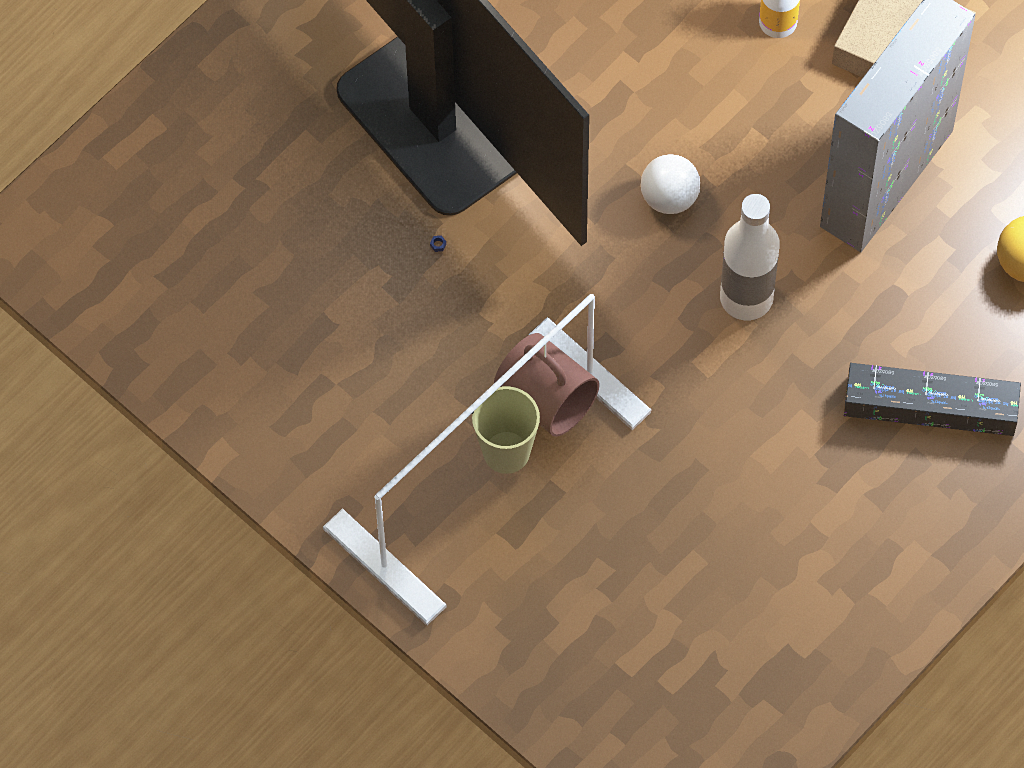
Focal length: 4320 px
Taking depth into account, what's the distance between the box at x=932, y=399 and point x=491, y=494? A rough figure will do.
=> 0.5 m
Estimate the camera's range to the mug at x=551, y=384. A rough figure will do.
=> 4.6 m
How far into the scene is point x=491, y=494, counting from the camera? A rough figure will do.
=> 4.7 m
how far is the mug at x=551, y=384 from point x=942, y=687 in real life
A rough figure will do.
=> 1.2 m
